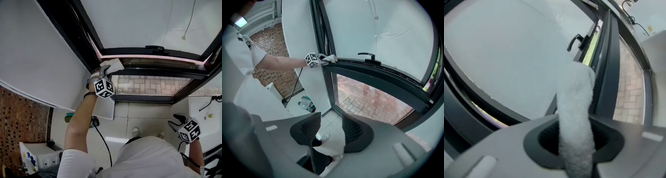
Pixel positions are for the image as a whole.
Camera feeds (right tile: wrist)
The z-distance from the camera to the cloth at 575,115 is 9 cm.
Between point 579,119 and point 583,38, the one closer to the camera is point 579,119.
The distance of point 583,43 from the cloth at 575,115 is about 30 cm.
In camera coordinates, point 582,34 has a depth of 30 cm.
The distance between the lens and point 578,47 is 27 cm.
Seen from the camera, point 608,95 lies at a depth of 14 cm.
